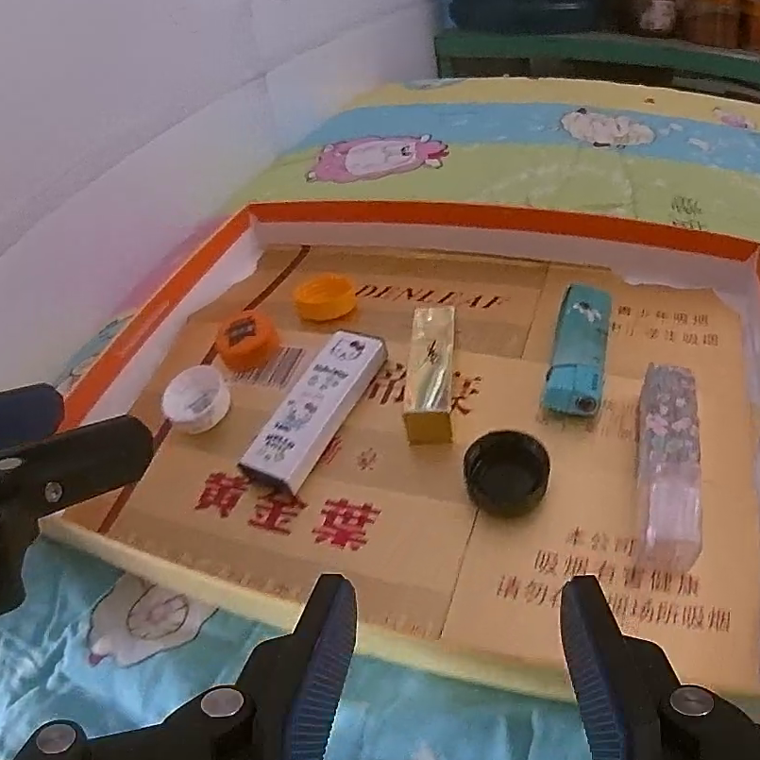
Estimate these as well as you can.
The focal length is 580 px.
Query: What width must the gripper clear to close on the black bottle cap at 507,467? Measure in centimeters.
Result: Just about 2.9 centimeters.
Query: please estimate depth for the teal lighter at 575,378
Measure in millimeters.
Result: 222 millimeters.
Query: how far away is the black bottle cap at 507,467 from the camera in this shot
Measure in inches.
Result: It's about 8.1 inches away.
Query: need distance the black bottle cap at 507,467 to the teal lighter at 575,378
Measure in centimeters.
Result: They're about 4.7 centimeters apart.
